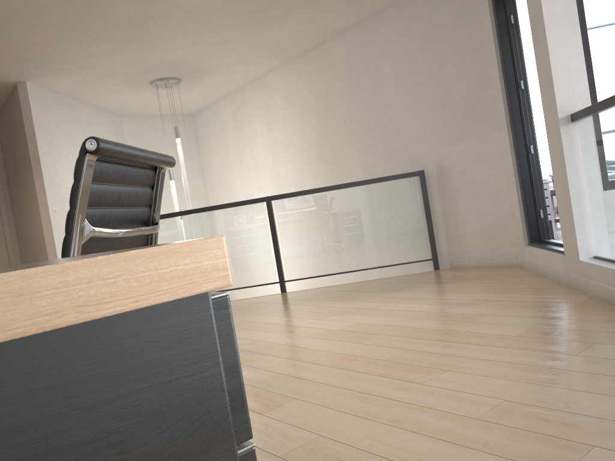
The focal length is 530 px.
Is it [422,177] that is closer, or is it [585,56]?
[585,56]

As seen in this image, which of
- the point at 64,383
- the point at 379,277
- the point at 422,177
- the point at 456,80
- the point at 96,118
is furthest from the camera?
the point at 96,118

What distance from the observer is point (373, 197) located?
5.34m

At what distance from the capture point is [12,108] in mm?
6197

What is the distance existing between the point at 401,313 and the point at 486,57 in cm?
252

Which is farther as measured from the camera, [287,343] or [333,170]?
[333,170]

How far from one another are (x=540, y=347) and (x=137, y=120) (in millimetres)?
7291

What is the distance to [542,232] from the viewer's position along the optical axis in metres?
4.36

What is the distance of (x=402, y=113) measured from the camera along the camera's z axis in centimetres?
546

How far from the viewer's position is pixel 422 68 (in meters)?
5.19

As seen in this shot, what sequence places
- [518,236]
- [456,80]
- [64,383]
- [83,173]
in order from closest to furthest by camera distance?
[64,383] < [83,173] < [518,236] < [456,80]

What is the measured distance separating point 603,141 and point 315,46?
4.06 metres

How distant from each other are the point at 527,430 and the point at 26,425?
161 centimetres

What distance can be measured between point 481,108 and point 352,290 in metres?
2.00

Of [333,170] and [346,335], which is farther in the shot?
[333,170]

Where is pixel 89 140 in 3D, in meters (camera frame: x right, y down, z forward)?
(-0.46, -0.19, 1.13)

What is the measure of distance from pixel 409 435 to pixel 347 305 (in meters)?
2.44

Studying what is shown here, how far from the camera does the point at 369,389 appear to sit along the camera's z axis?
219cm

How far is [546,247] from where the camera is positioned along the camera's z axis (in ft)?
13.1

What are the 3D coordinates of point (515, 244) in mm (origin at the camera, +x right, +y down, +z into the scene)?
(1835, 119, 4696)

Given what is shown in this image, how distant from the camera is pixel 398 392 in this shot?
6.93ft

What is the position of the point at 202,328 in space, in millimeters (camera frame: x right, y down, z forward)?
(-81, 75, 407)

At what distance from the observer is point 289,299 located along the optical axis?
4.98 metres
